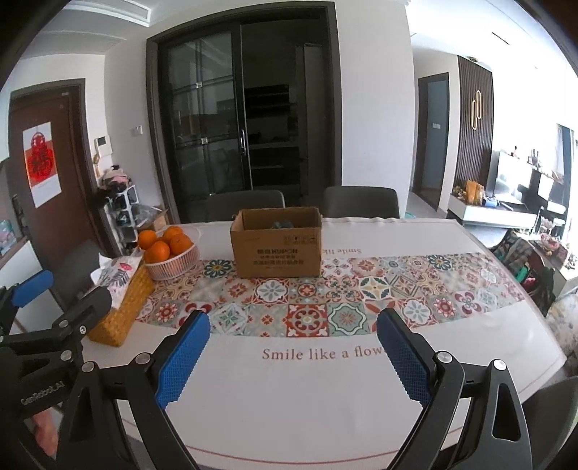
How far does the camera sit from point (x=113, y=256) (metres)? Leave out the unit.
1.749

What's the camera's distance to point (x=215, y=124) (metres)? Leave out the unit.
1.549

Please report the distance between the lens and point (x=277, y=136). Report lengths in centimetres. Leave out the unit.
175.1

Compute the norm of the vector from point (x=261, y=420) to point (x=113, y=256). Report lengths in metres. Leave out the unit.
2.307

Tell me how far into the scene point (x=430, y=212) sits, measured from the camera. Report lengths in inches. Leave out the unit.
110.0

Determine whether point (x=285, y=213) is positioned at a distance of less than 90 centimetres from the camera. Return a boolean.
true

